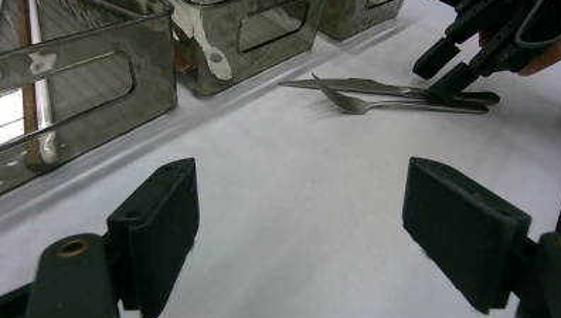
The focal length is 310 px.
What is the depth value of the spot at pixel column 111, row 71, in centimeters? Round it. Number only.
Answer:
23
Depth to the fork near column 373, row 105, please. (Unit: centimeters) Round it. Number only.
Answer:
28
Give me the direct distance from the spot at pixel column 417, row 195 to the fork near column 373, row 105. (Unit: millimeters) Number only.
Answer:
199
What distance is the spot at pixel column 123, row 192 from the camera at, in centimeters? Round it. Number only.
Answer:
18
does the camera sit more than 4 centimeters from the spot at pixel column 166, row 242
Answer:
Yes
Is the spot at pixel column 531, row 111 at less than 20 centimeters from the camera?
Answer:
No
